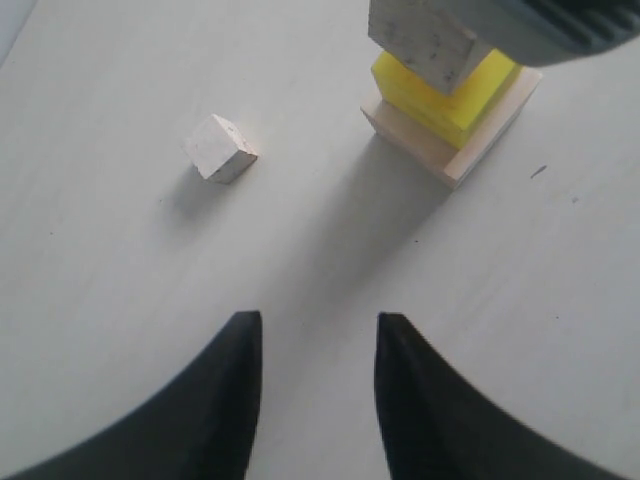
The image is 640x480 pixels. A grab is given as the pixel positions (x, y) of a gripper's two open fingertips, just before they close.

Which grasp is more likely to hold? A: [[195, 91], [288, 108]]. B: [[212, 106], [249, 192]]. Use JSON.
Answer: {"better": "B", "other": "misses"}

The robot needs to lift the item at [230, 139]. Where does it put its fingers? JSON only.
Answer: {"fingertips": [[197, 189], [262, 124]]}

